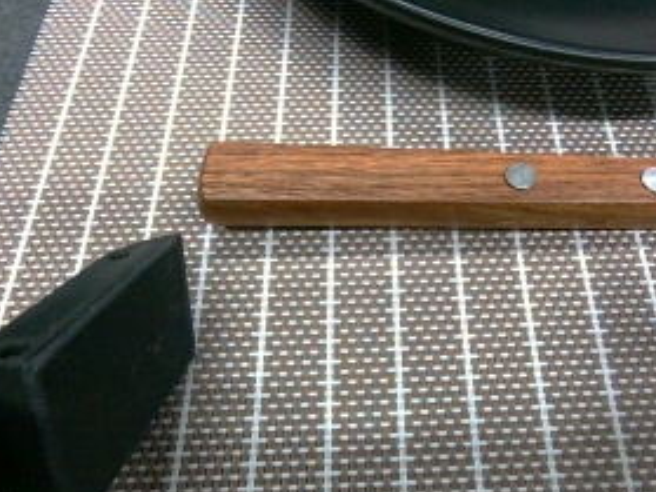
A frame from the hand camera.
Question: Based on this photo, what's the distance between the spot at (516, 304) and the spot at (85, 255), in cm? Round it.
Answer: 9 cm.

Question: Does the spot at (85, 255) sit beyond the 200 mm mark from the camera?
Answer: No.

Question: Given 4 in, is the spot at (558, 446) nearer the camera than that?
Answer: Yes.

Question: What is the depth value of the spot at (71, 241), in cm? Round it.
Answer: 11 cm.

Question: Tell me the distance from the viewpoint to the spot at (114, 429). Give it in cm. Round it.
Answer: 7 cm.

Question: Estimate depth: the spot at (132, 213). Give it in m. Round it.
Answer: 0.11 m.

